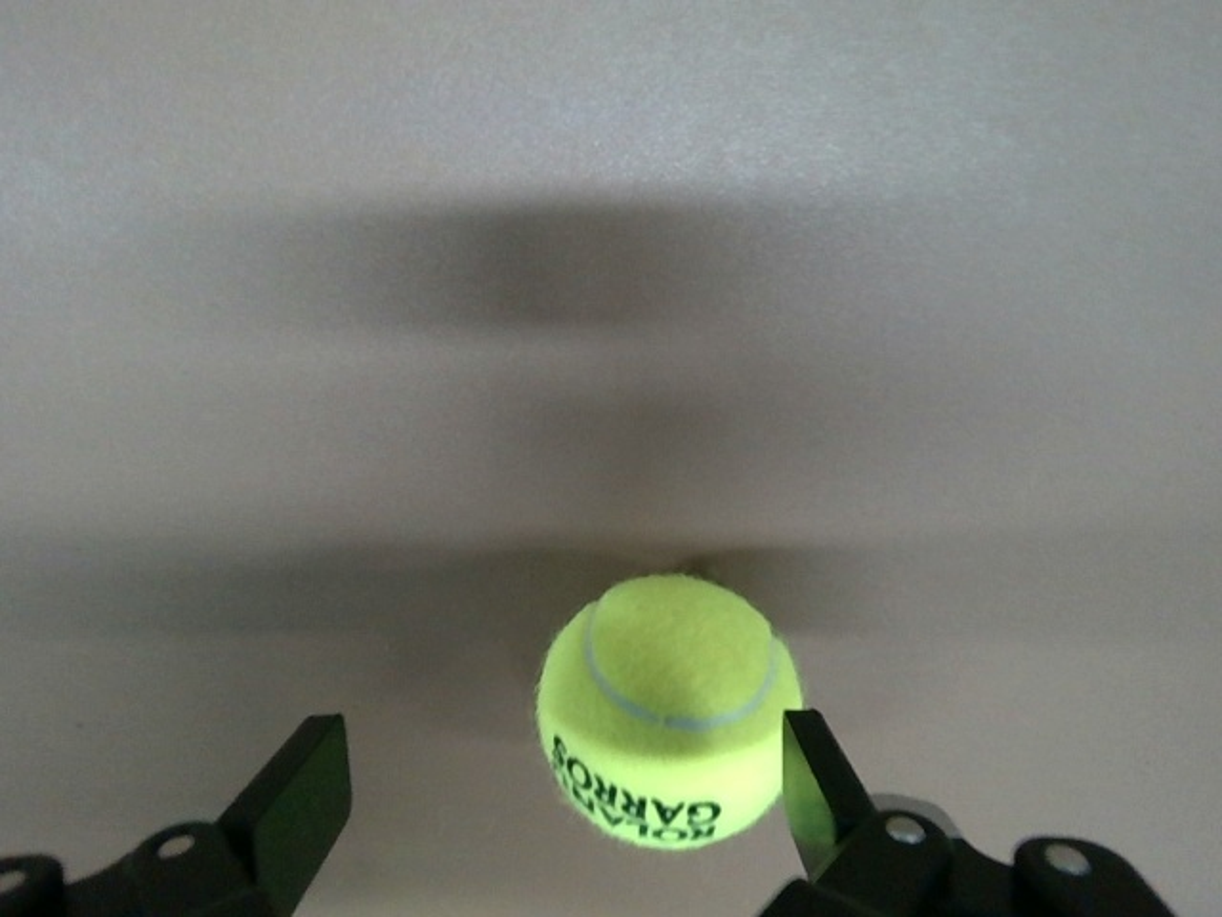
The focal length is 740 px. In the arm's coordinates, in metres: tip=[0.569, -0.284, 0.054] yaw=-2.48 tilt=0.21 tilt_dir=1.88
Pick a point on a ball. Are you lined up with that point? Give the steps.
Ball: at (671, 711)
Spot straight below the gripper: (573, 692)
Offset right in the picture: about 0.023 m
Offset up in the picture: about 0.001 m
Picture right, in the arm's axes = (cos(yaw), sin(yaw)) = (cos(-2.48), sin(-2.48)) = (-0.789, -0.614)
Picture up, in the arm's axes = (-sin(yaw), cos(yaw)) = (0.614, -0.789)
Move = offset right * picture right + offset up * picture up = 0.023 * (-0.789, -0.614) + 0.001 * (0.614, -0.789) = (-0.018, -0.015) m
Goal = tip + move = (0.569, -0.284) + (-0.018, -0.015) = (0.551, -0.299) m
Length of the move = sqrt((-0.018)^2 + (-0.015)^2) = 0.023 m
Lined up (within 0.02 m)? 0.023 >= 0.02, so no
